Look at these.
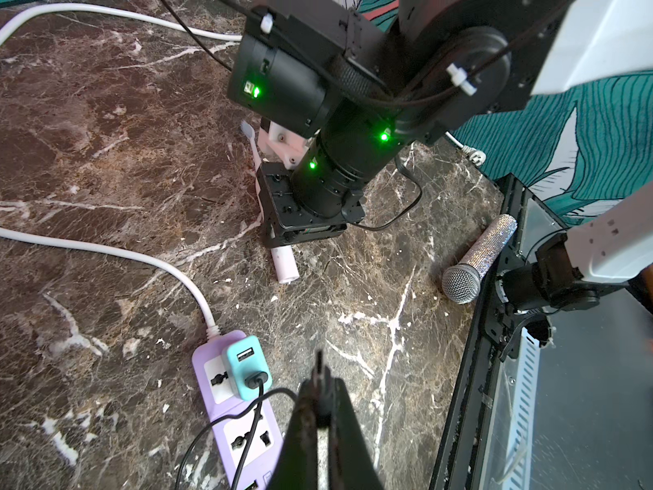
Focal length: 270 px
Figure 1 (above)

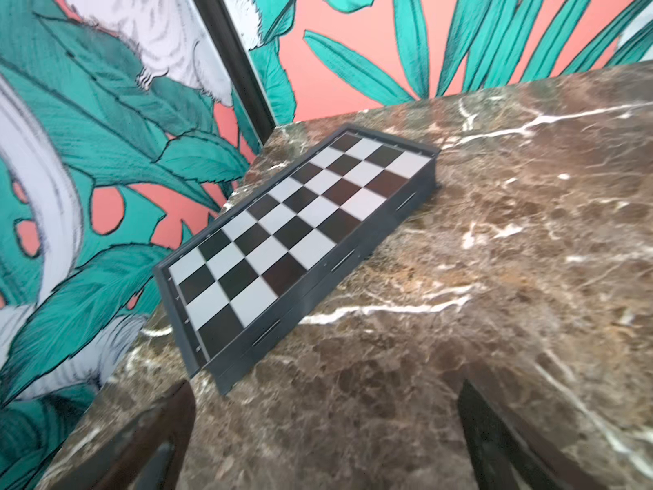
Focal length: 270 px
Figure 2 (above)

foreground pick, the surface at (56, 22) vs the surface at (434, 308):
the surface at (434, 308)
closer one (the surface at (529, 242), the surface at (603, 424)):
the surface at (603, 424)
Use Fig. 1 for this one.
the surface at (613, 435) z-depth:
46 centimetres
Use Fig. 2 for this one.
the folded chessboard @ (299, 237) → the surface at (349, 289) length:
6 centimetres
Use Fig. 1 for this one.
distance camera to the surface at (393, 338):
36 centimetres
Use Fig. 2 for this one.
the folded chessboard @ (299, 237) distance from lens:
22 centimetres
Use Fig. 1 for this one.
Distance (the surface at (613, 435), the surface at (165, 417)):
66 centimetres
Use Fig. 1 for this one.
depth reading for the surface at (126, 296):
26 centimetres
